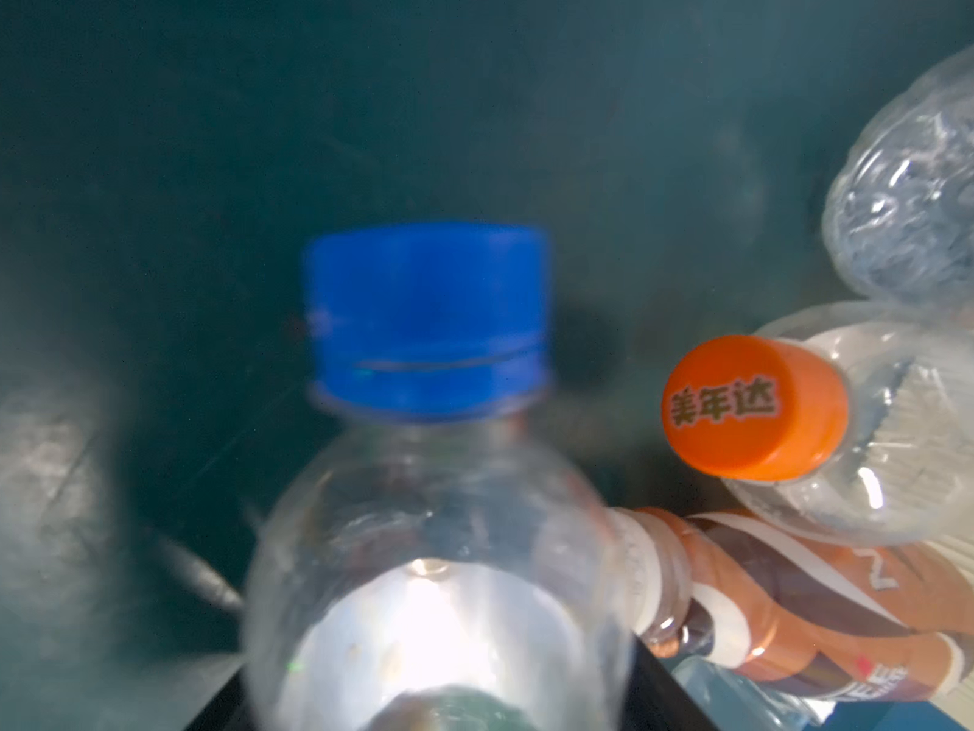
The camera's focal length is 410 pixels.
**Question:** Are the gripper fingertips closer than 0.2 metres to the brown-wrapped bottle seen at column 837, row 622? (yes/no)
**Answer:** Yes.

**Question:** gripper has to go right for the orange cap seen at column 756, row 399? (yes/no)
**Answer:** Yes.

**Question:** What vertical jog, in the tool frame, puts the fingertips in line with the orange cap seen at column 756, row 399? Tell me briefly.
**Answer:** Go 0.050 metres up.

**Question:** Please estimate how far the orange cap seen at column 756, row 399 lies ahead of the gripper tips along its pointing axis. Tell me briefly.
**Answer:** That'd be 0.011 metres.

